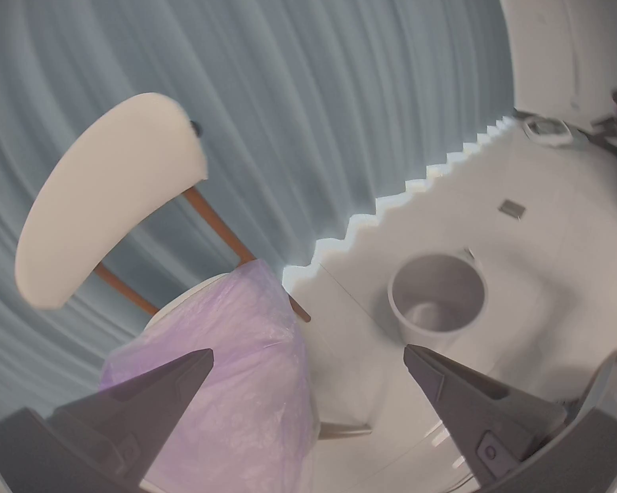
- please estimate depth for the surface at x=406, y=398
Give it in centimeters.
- 44.9 centimeters
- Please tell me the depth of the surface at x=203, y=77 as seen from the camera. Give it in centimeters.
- 40.2 centimeters
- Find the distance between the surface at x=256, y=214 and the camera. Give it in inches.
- 29.3 inches
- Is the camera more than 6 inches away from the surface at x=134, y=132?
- yes
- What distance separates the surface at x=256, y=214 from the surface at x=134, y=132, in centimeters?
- 54.2 centimeters
